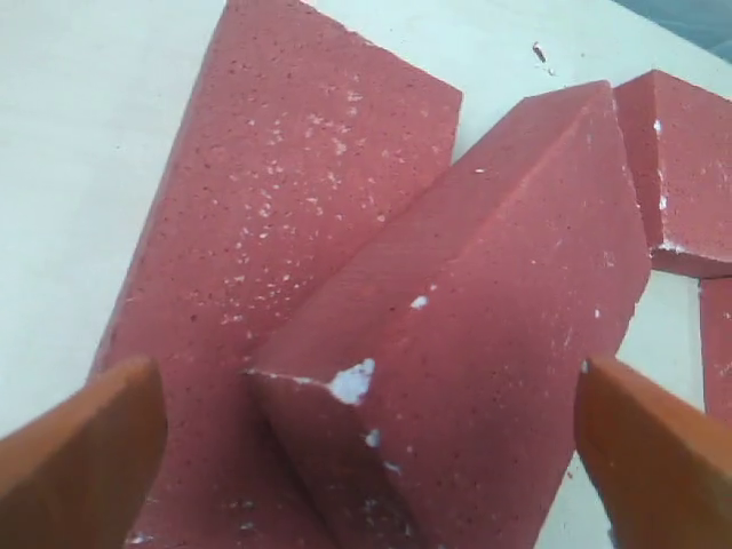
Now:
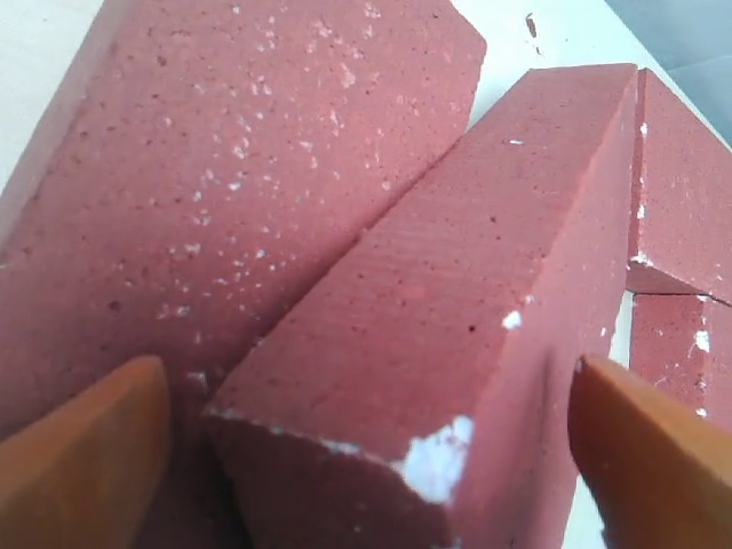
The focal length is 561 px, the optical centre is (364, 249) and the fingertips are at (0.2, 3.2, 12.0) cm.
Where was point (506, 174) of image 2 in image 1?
[462, 198]
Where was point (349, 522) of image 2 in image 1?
[324, 429]
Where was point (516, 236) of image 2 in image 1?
[445, 245]
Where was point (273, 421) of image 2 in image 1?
[272, 371]
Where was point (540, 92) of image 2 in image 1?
[516, 121]
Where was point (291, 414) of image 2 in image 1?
[281, 366]
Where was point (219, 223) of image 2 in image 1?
[255, 260]
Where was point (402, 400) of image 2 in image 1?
[340, 353]
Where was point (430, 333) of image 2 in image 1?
[368, 315]
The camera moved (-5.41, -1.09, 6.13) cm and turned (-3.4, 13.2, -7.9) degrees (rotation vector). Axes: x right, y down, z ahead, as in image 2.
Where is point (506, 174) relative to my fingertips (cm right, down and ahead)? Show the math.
In image 1: (462, 198)
Lens distortion: small
Corrected for the turn = (462, 198) rotated by (3.4, -13.2, 7.9) degrees = (341, 170)
Parallax in x = 341 - 506 = -165 px
Pixels from centre = 341 - 364 = -23 px
Depth = (focal length * move right - pixels from centre * move ahead) / parallax = (561 * (-5.41) - (-23) * 6.13) / (-165) = (-3035.01 - (-140.99)) / (-165) = -2894.02 / (-165) = 17.5 cm
Right of the camera = (x - centre x) * depth / focal length = (506 - 364) * 17.5 / 561 = 4.4 cm
Down from the camera = (y - centre y) * depth / focal length = (174 - 249) * 17.5 / 561 = -2.3 cm
From the fingertips = (right, down, depth) - fingertips = (4.4, -2.3, 17.5) - (0.2, 3.2, 12.0) = (4.2, -5.5, 5.5) cm
Would closing now pinch that exact spot? no
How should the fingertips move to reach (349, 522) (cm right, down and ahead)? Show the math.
In image 1: (324, 429)
Lens distortion: small
Corrected for the turn = (324, 429) rotated by (3.4, -13.2, 7.9) degrees = (168, 384)
Parallax in x = 168 - 349 = -181 px
Pixels from centre = 168 - 364 = -196 px
Depth = (focal length * move right - pixels from centre * move ahead) / parallax = (561 * (-5.41) - (-196) * 6.13) / (-181) = (-3035.01 - (-1201.48)) / (-181) = -1833.53 / (-181) = 10.1 cm
Right of the camera = (x - centre x) * depth / focal length = (349 - 364) * 10.1 / 561 = -0.3 cm
Down from the camera = (y - centre y) * depth / focal length = (522 - 249) * 10.1 / 561 = 4.9 cm
From the fingertips = (right, down, depth) - fingertips = (-0.3, 4.9, 10.1) - (0.2, 3.2, 12.0) = (-0.5, 1.7, -1.9) cm
Would closing now pinch that exact spot? yes
